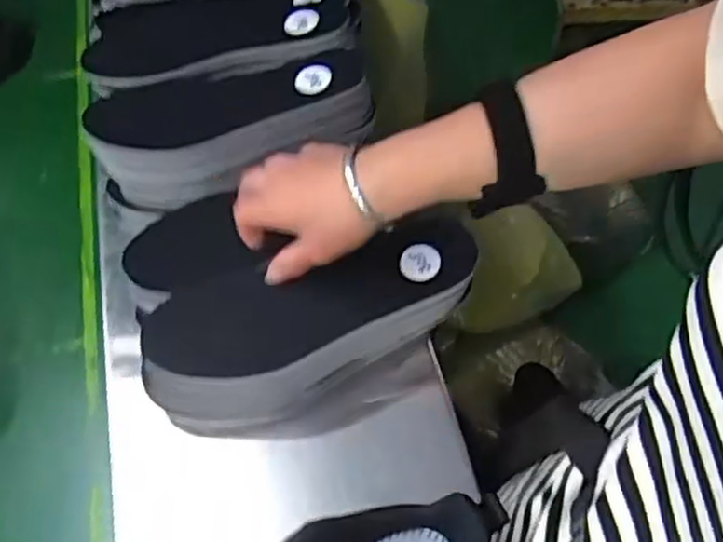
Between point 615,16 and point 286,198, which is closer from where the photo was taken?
point 286,198

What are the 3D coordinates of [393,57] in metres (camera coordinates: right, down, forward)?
(0.053, -0.353, 1.197)

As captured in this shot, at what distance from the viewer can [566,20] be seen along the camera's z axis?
151.1 cm

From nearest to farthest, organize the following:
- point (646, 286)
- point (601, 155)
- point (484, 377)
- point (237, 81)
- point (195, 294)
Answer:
point (601, 155)
point (195, 294)
point (237, 81)
point (484, 377)
point (646, 286)

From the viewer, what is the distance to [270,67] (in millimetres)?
570

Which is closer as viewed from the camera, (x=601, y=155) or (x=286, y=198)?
(x=601, y=155)

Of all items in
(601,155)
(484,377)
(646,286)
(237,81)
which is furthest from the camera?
(646,286)

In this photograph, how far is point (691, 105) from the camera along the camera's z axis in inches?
14.47

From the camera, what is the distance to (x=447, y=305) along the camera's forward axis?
19.55 inches

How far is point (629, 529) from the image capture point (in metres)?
0.276

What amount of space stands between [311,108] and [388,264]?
13.7 cm

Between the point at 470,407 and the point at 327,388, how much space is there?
1.947 ft

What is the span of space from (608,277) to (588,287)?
0.039 meters

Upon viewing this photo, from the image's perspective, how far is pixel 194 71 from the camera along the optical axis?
563 millimetres

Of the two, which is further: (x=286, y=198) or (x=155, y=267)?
(x=155, y=267)

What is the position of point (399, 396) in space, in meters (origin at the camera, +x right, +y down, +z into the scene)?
(0.029, 0.098, 0.565)

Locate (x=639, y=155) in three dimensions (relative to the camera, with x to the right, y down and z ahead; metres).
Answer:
(0.148, -0.062, 0.389)

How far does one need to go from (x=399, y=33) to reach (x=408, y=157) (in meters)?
0.830

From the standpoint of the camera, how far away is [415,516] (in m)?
0.393

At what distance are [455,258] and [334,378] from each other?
117 millimetres

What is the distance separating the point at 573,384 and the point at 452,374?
0.792 ft

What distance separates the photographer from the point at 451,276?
490 millimetres

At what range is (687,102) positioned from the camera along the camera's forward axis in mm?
367
